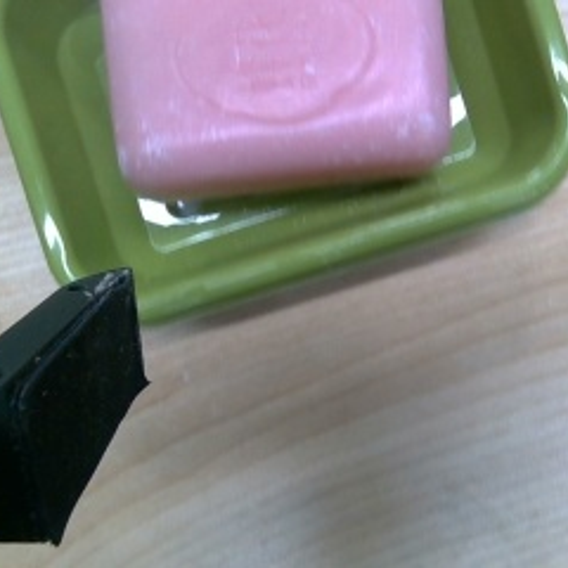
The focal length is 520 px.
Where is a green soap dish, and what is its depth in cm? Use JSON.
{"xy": [341, 228], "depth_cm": 12.3}
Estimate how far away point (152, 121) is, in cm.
10.9
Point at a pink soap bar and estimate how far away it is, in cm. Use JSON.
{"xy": [278, 95], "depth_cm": 10.9}
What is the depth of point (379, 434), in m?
0.153
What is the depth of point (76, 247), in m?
0.121
